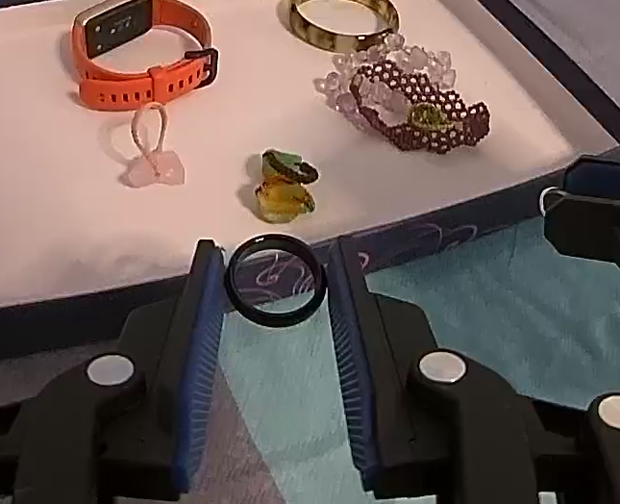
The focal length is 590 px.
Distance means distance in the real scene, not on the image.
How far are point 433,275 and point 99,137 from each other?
144mm

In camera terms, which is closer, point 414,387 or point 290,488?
point 414,387

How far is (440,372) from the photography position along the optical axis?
0.08 m

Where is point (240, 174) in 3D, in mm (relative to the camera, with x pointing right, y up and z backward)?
(-27, 30, -231)

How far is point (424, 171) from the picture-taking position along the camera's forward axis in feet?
0.81

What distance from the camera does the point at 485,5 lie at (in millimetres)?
305

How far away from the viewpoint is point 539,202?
0.23m

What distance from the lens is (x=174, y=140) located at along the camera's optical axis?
236mm

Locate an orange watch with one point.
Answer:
(144,61)

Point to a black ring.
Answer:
[274, 284]

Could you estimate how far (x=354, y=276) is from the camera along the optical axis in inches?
4.25

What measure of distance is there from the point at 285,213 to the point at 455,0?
198 mm

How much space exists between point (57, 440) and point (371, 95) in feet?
0.72

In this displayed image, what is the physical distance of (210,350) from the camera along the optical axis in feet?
0.33

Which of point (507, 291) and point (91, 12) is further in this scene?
point (91, 12)

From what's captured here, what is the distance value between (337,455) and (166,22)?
0.22 m

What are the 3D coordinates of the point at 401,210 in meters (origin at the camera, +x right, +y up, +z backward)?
(0.036, 0.016, -0.233)

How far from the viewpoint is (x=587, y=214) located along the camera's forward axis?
153 mm

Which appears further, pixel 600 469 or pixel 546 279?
pixel 546 279
